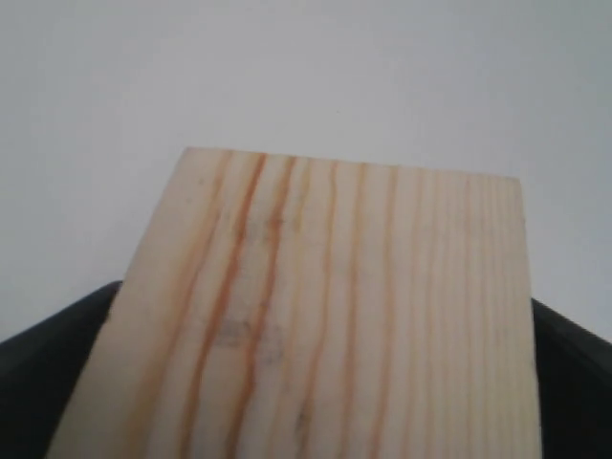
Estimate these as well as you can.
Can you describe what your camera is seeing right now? I see a pale block of wood with orange-brown grain lines, with dark shapes on either side of it and a plain light grey surface behind.
Going by depth from the camera, is the spot at 222,196 the nearer one relative to the spot at 245,75? Answer in JSON. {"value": true}
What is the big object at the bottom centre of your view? It is a block of light-coloured wood with a striped grain.
Hey, which is nearer the camera, the spot at 76,32 or the spot at 90,408? Answer in JSON. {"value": "spot at 90,408"}
Checking: how far is the wooden cube @ 316,316 from my camera right now, in inches? Answer in JSON. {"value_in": 3.5}
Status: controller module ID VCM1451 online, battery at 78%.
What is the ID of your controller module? My controller module ID is VCM1451.
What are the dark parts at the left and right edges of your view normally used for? Gripping and holding things
What's the camera depth reading for the spot at 200,34, in inches? Answer in JSON. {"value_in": 10.8}
